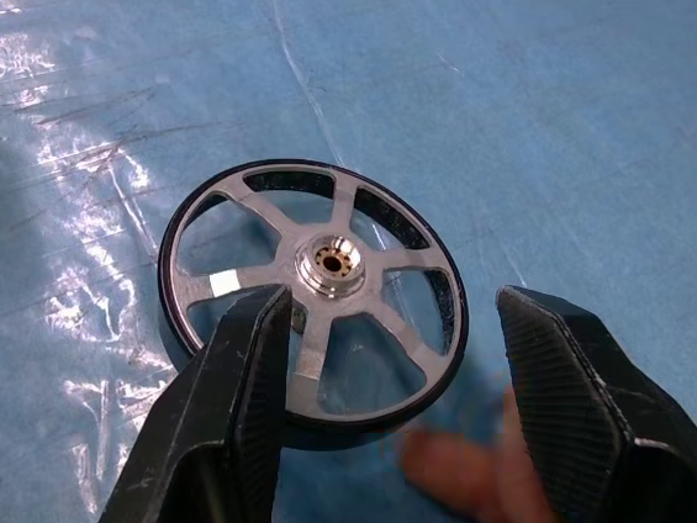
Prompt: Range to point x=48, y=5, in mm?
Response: 176 mm

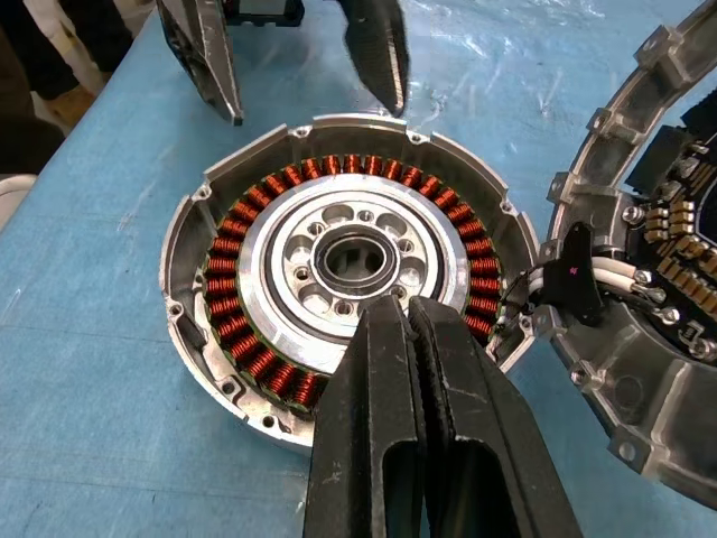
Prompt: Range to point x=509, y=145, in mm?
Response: 199 mm

